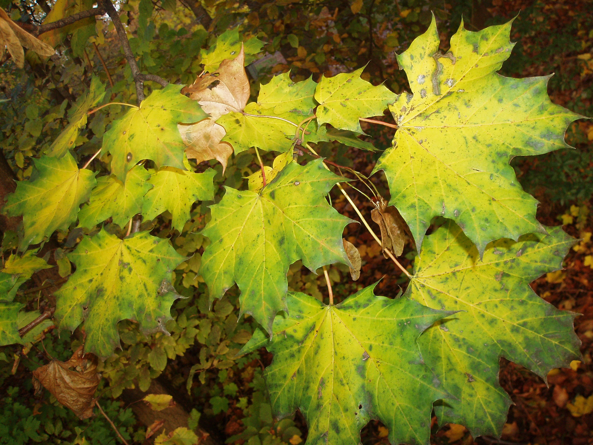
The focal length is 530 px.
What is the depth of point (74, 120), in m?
0.434
